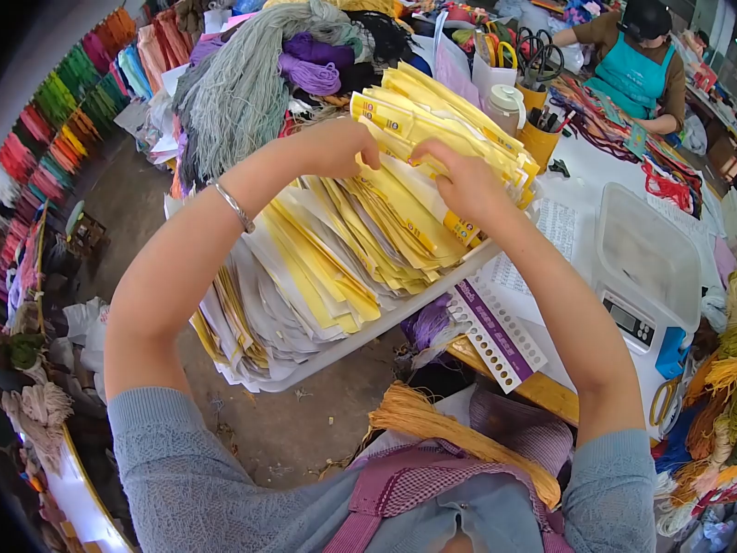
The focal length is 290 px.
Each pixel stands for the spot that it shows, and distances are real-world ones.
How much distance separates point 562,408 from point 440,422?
0.233m

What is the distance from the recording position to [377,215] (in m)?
0.353

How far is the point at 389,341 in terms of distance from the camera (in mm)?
1032

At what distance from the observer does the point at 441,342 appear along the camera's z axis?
1.340 feet

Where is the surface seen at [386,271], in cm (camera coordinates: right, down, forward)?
(2.1, -0.6, 34.2)

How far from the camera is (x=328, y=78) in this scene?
0.393 meters

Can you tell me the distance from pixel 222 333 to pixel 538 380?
0.432 meters

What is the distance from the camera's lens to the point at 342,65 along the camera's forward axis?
41.8cm

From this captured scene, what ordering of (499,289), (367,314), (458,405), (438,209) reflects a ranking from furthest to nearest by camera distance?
(458,405) → (499,289) → (438,209) → (367,314)

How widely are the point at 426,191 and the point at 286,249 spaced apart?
207 millimetres

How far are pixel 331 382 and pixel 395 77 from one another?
99.8 cm

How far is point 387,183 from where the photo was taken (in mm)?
408

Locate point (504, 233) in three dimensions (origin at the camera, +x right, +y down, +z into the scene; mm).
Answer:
(140, -45, 271)

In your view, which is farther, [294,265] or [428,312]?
[428,312]

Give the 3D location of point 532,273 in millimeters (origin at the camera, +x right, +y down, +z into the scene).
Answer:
(169, -4, 262)

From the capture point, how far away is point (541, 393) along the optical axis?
13.86 inches

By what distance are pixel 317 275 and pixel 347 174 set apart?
12.4 centimetres

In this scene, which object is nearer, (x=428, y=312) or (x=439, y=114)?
(x=439, y=114)

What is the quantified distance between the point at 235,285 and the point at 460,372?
490 millimetres

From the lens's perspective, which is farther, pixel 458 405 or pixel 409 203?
pixel 458 405

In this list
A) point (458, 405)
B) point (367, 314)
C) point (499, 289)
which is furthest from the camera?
point (458, 405)

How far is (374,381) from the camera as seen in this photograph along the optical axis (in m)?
1.005

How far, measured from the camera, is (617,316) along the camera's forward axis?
348 millimetres
